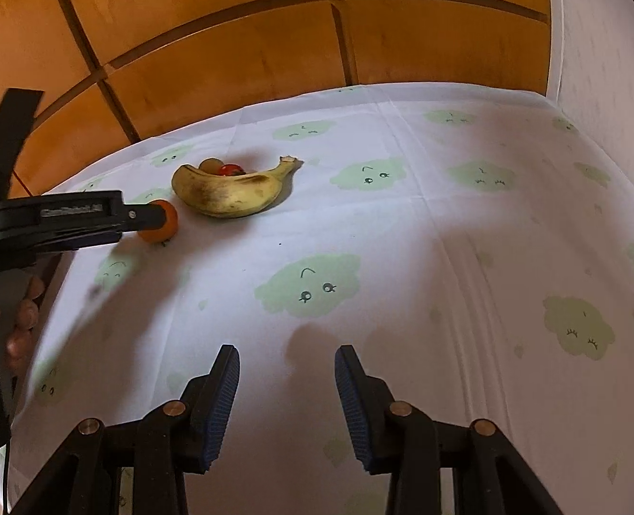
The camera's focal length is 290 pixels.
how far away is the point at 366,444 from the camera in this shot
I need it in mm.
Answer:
68 mm
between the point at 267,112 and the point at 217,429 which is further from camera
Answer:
The point at 267,112
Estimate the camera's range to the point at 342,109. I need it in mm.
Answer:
340 mm
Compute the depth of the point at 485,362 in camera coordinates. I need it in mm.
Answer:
133 mm
